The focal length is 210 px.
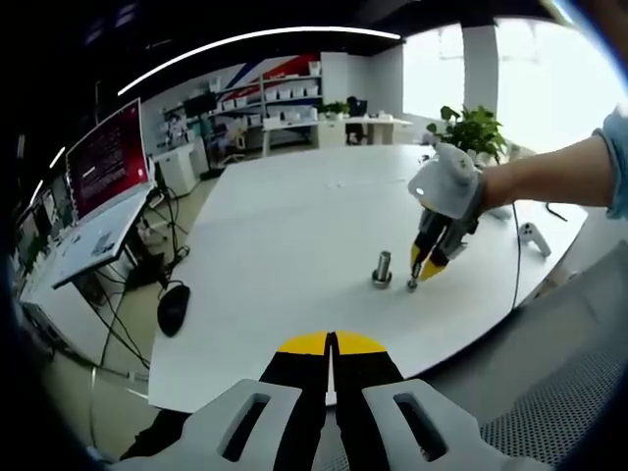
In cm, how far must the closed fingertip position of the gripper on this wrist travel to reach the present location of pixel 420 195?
16.7

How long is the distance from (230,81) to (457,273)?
6.256 metres

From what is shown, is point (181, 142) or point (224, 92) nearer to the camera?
point (181, 142)

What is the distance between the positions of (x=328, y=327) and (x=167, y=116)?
20.593 ft

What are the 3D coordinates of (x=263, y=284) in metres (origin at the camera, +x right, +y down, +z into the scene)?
(-0.116, 0.084, 0.364)

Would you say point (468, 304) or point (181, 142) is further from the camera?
point (181, 142)

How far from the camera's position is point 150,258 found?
154.3 cm

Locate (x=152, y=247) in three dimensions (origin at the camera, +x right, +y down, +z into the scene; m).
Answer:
(-1.934, 0.104, 1.709)

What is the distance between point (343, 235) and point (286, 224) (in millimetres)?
153

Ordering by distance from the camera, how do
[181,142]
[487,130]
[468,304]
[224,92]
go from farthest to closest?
[224,92]
[181,142]
[487,130]
[468,304]

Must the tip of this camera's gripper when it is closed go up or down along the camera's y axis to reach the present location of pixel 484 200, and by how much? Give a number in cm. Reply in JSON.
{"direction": "up", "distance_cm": 9.6}

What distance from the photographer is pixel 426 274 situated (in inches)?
11.10

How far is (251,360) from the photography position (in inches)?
9.70

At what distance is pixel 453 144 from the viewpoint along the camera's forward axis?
30.38 inches

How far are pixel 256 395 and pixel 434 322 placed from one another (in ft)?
1.006

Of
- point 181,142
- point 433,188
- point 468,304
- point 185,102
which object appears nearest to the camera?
point 433,188

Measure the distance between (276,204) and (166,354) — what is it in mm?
499

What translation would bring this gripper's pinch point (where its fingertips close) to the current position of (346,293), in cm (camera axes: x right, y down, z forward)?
(3.6, 4.2, 21.5)

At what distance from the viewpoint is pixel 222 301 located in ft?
1.087

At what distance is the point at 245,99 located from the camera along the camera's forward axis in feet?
13.888

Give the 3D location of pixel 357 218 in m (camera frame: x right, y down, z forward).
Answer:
(0.078, -0.051, 0.522)

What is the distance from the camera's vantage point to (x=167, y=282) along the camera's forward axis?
1.211ft

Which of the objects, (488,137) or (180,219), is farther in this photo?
(180,219)

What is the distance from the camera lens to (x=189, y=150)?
2931mm

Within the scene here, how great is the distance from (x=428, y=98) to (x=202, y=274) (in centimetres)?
410.2

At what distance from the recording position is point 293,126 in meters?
2.659

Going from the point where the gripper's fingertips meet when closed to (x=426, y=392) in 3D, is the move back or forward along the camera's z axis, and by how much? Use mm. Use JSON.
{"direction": "back", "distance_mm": 76}
